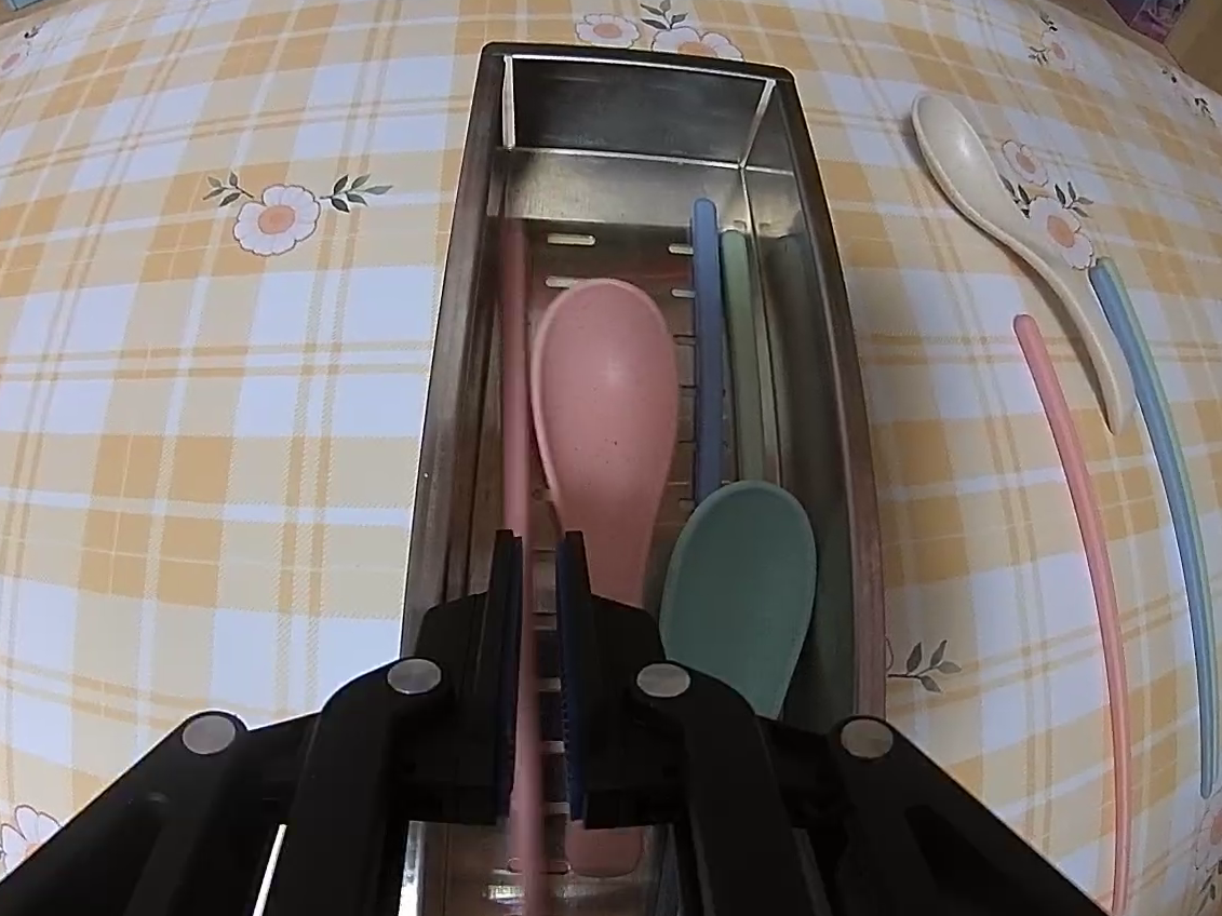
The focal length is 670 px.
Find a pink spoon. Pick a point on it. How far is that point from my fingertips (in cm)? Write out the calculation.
Where the fingertips would meet: pixel (533, 551), depth ~ 13.1 cm
Pink spoon: pixel (604, 394), depth ~ 15.5 cm
Ahead = object depth - fingertip depth = 15.5 - 13.1 = 2.4 cm
Right of the fingertips ~ 1.6 cm
Down from the fingertips ~ -3.1 cm
Total distance = sqrt(ahead**2 + right**2 + down**2) = sqrt(2.4**2 + 1.6**2 + (-3.1)**2) = 4.2 cm
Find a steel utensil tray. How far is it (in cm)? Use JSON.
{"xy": [820, 265], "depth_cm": 15.3}
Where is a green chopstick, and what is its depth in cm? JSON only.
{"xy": [739, 329], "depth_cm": 18.5}
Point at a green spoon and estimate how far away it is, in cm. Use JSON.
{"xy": [739, 589], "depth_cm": 13.4}
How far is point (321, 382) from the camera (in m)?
0.183
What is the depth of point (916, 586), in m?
0.157
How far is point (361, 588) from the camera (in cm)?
15.9
